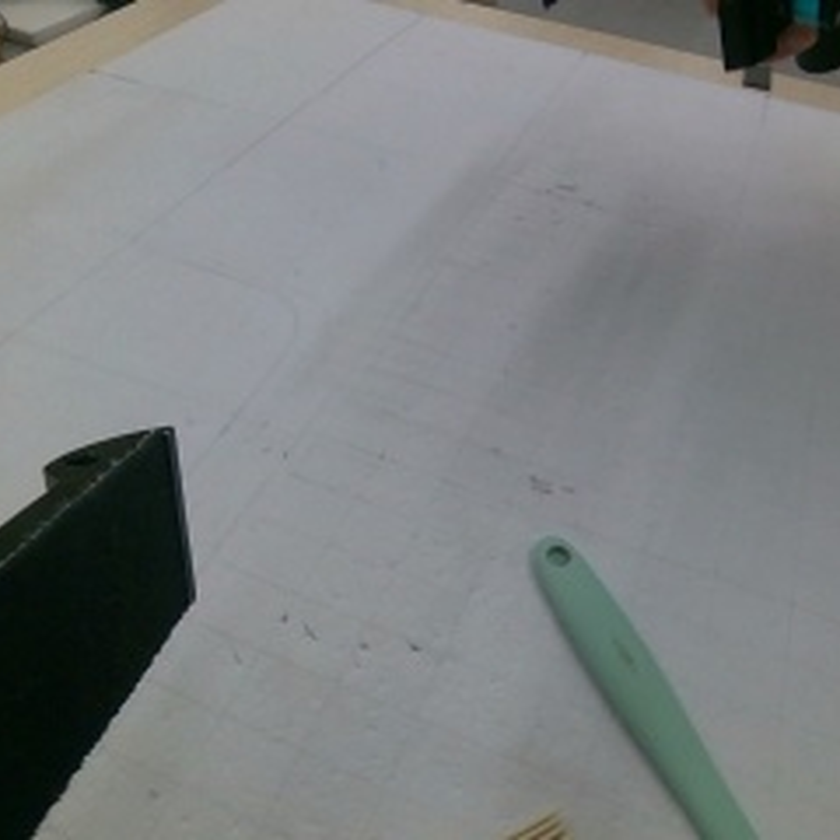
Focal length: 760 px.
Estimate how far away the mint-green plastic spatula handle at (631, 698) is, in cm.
21.5
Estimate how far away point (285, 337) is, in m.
0.307
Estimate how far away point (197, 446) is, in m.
0.266
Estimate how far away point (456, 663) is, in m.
0.220
